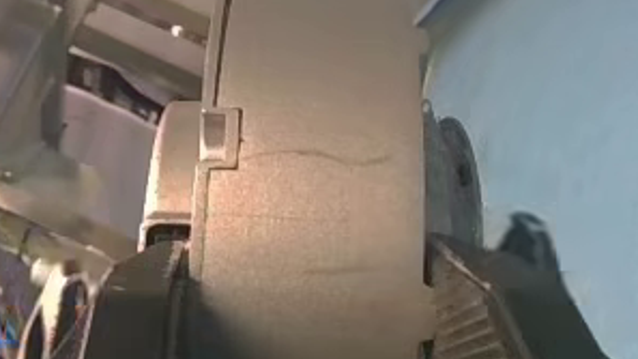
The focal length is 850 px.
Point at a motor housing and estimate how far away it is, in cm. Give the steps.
Pixel: (308, 295)
Endpoints: (200, 294), (429, 297)
Span in pixels = √((429 - 200)² + (297 - 294)²) = 229 px
Physical span ≈ 2.5 cm
Distance = focal length · physical span / span in pixels = 850 · 2.5 / 229 = 9.3 cm
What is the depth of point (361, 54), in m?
0.10
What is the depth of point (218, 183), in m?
0.10
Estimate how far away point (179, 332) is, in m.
0.08
